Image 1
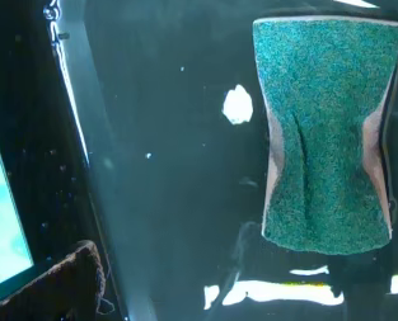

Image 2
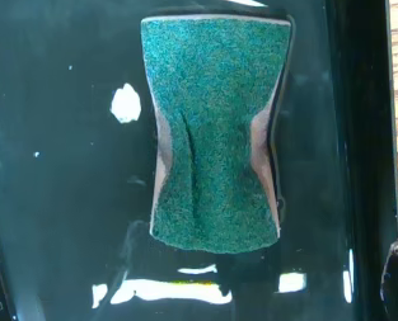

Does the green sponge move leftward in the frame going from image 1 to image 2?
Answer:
Yes
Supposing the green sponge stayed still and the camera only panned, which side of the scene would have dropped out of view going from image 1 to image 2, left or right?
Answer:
Left
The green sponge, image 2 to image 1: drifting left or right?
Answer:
Right
